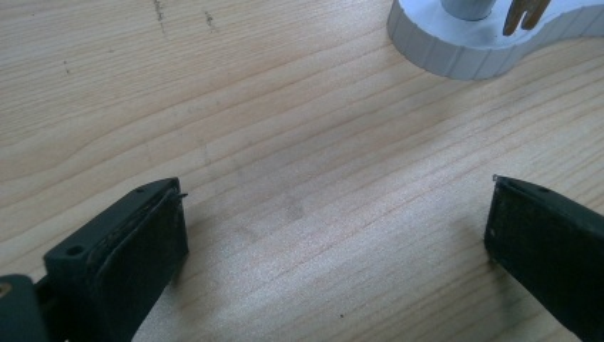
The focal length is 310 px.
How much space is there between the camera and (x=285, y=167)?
0.106 meters

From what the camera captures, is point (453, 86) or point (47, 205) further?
point (453, 86)

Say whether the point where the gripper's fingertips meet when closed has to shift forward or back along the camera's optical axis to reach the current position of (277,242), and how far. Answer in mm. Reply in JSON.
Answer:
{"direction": "back", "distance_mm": 18}

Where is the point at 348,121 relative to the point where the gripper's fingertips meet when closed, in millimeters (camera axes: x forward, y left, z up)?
(2, -7, 25)

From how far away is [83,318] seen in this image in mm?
53

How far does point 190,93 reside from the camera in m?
0.121

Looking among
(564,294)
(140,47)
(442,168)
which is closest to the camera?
(564,294)

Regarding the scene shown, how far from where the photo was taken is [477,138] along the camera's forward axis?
111 mm

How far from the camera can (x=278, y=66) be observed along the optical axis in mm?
127

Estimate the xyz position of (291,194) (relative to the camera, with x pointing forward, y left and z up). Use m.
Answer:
(0.101, 0.003, -0.008)

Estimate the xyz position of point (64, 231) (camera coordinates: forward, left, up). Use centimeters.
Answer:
(9.6, 7.4, -1.9)

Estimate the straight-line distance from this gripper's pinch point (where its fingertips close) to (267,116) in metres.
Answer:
0.036

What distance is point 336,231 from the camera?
0.314 feet

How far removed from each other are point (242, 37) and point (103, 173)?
0.258 feet

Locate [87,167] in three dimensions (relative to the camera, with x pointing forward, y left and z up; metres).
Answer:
(0.106, 0.074, 0.001)

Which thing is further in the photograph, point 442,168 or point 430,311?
point 442,168

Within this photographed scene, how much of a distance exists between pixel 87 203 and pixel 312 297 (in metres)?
0.078

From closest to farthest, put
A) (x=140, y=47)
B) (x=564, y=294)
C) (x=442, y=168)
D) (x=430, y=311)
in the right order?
(x=564, y=294) < (x=430, y=311) < (x=442, y=168) < (x=140, y=47)

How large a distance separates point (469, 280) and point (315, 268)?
1.77 inches

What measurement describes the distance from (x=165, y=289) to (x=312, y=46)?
4.24 inches

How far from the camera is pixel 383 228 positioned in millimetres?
96

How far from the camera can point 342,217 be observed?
9.8cm

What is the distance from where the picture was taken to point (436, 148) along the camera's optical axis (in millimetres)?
109

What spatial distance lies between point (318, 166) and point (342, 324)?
0.161 ft

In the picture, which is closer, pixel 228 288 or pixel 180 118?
pixel 228 288

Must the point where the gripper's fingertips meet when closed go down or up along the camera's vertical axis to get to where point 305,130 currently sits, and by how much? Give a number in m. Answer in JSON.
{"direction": "up", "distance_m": 0.021}

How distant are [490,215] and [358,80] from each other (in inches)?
2.74
